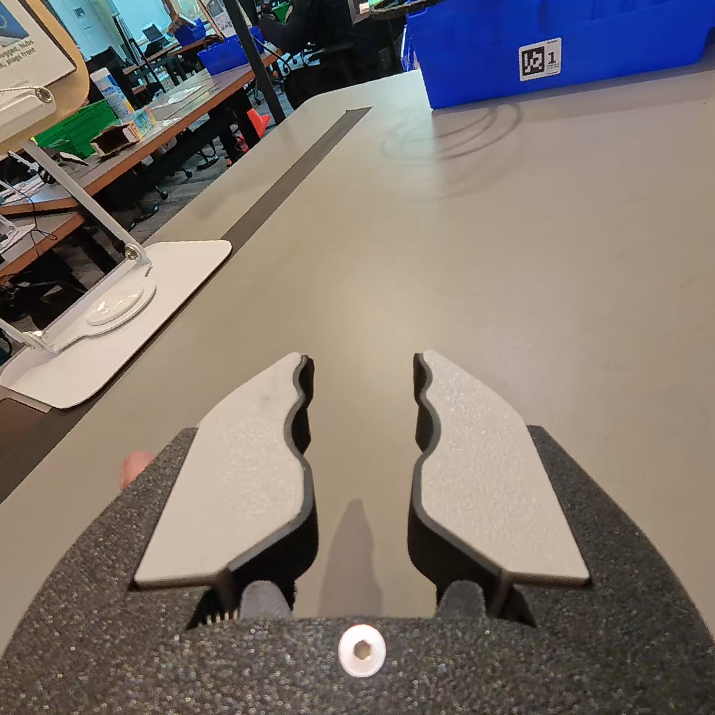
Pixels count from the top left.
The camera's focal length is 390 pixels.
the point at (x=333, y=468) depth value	202 millimetres
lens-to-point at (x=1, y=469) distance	293 millimetres
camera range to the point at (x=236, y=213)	491 millimetres
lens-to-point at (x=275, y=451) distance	85 millimetres
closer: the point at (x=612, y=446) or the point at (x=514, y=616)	The point at (x=514, y=616)
